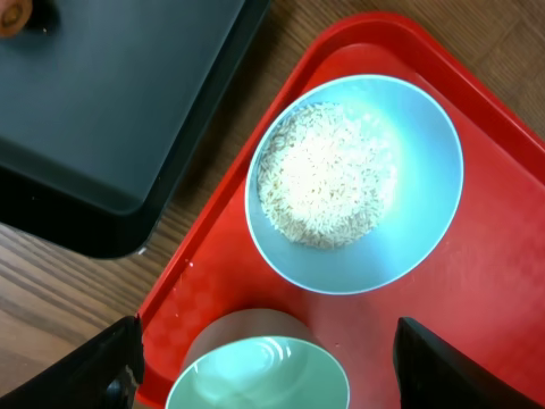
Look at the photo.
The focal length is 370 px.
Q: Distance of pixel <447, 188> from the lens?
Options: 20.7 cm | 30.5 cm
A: 20.7 cm
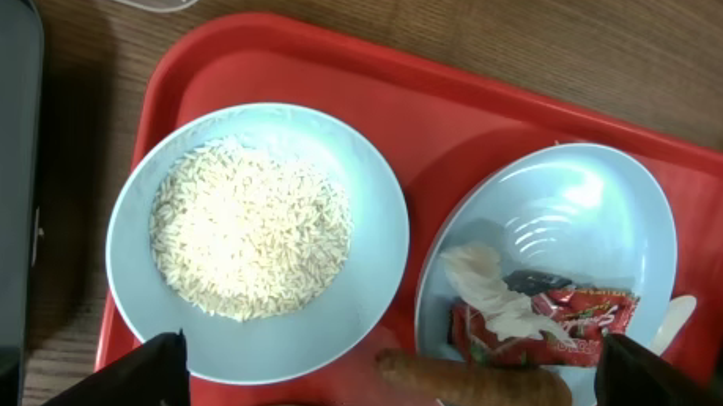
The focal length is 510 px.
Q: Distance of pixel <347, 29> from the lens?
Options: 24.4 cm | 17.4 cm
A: 24.4 cm
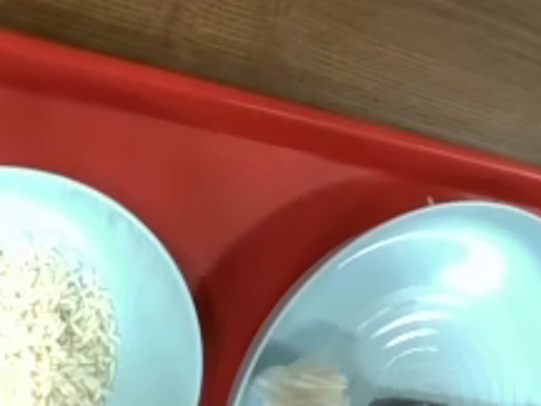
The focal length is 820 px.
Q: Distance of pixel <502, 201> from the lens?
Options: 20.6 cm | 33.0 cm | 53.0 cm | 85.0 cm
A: 33.0 cm
